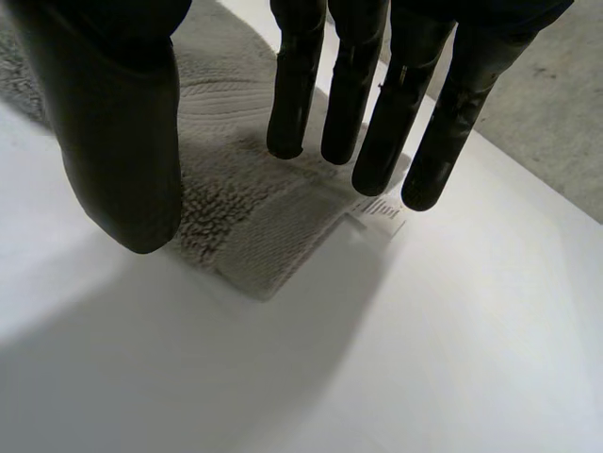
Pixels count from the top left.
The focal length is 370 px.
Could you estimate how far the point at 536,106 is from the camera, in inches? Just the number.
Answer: 20
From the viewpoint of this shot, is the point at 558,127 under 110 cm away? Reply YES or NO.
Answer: YES.
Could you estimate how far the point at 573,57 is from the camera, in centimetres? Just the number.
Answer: 47
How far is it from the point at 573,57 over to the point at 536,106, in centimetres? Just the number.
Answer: 7
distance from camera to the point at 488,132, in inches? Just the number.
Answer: 22
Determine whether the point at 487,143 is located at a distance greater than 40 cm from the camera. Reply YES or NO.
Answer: YES.
